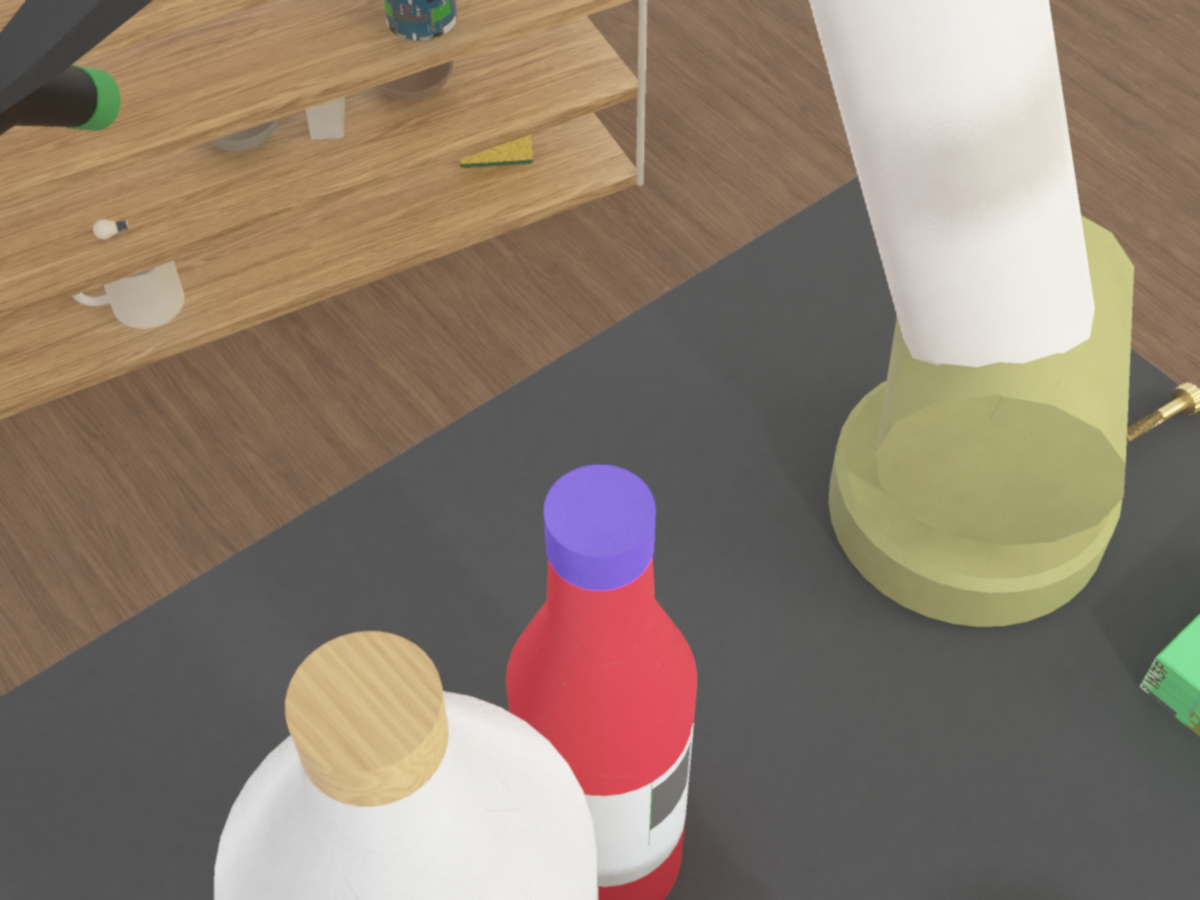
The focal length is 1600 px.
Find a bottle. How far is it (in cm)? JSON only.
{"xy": [611, 678], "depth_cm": 46.7}
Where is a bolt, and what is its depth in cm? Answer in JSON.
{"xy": [1180, 403], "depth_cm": 73.0}
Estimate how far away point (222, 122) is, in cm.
157.2
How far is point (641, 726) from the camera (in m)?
0.48
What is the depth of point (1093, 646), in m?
0.67
